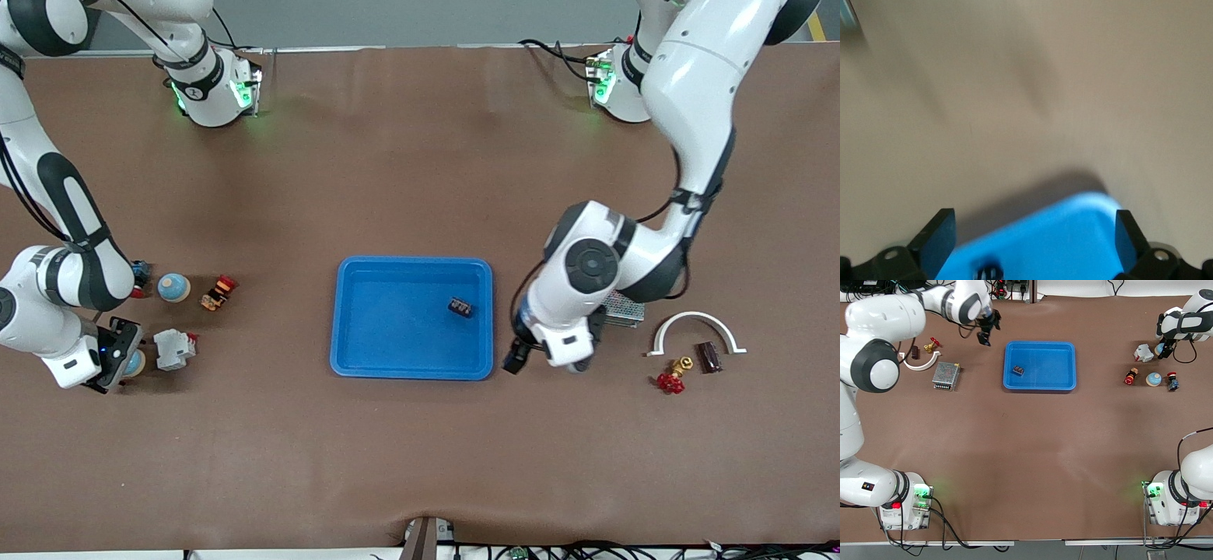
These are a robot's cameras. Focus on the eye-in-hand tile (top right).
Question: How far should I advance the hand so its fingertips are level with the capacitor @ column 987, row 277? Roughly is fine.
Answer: 9 cm forward.

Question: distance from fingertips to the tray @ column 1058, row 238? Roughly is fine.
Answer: approx 13 cm

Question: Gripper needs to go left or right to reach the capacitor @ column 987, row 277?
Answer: Left!

